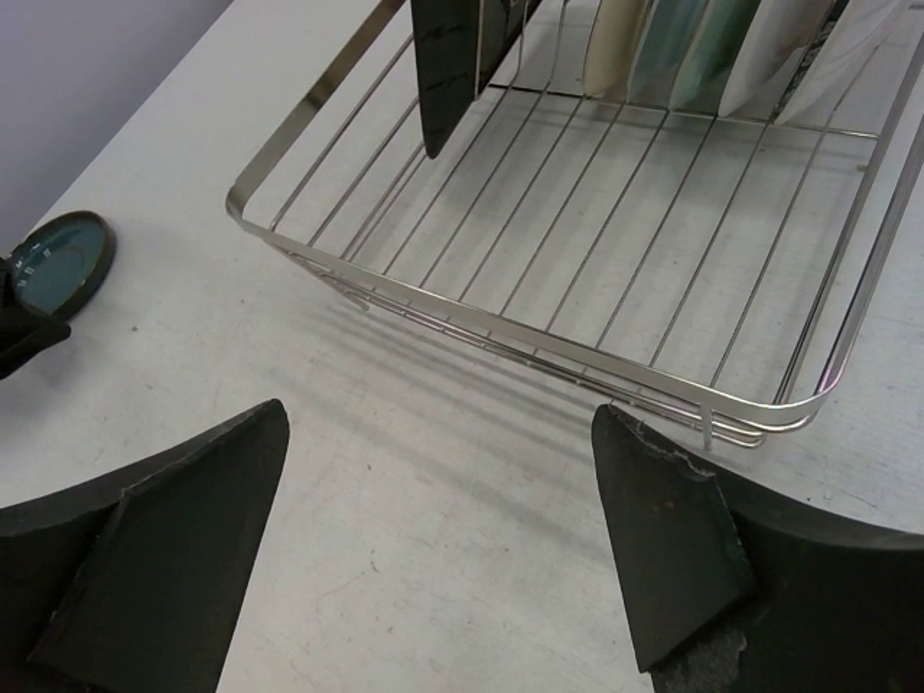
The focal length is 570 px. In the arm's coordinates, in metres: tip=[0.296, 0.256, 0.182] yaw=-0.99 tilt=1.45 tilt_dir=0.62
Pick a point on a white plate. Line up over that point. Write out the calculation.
White plate: pixel (627, 35)
Where the gripper would land: (556, 553)
Error right in the picture ≈ 0.079 m
Error up in the picture ≈ 0.255 m
Picture right, in the arm's axes = (cos(yaw), sin(yaw)) = (cos(-0.99), sin(-0.99)) = (0.549, -0.836)
Picture up, in the arm's axes = (-sin(yaw), cos(yaw)) = (0.836, 0.549)
Move = error right × picture right + error up × picture up = 0.079 × (0.549, -0.836) + 0.255 × (0.836, 0.549) = (0.257, 0.074) m
New position = tip + move = (0.296, 0.256) + (0.257, 0.074) = (0.553, 0.330) m
Length of the move = √(0.257² + 0.074²) = 0.267 m
Lined up before moving (within 0.02 m)? 0.267 ≥ 0.02, so no
